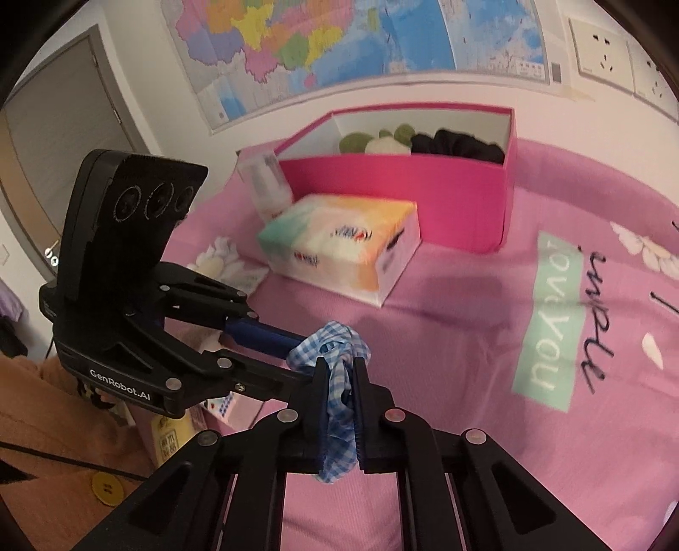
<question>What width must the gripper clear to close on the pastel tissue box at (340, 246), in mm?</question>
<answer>90</answer>
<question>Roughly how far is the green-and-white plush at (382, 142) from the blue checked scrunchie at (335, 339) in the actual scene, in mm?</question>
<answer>283</answer>
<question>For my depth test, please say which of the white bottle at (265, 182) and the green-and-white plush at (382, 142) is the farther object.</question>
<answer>green-and-white plush</answer>
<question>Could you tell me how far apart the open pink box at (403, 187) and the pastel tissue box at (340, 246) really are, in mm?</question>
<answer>80</answer>
